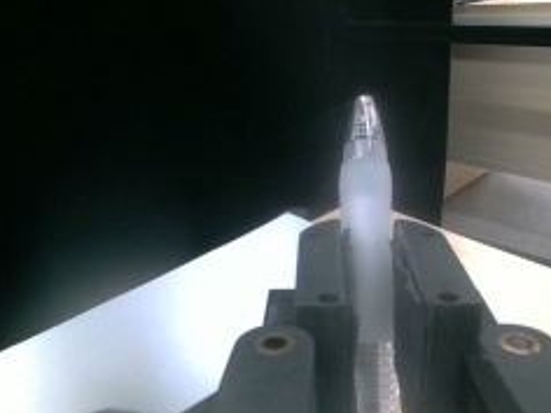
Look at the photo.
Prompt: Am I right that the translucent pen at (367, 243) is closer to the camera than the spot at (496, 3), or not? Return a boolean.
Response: True

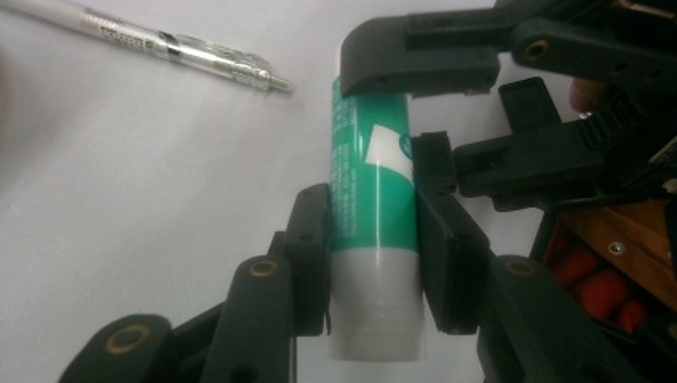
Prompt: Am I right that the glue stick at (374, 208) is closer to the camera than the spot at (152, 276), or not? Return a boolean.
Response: True

